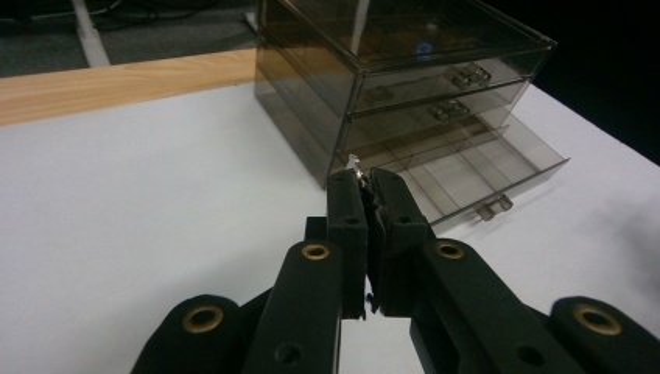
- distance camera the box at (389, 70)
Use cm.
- The depth is 21 centimetres.
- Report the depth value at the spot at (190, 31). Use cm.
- The depth is 161 centimetres.
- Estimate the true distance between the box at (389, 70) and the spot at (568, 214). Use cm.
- Roughly 23 centimetres in a straight line.
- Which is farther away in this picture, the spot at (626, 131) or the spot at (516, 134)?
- I think the spot at (626, 131).
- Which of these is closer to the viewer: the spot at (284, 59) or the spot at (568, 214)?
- the spot at (284, 59)
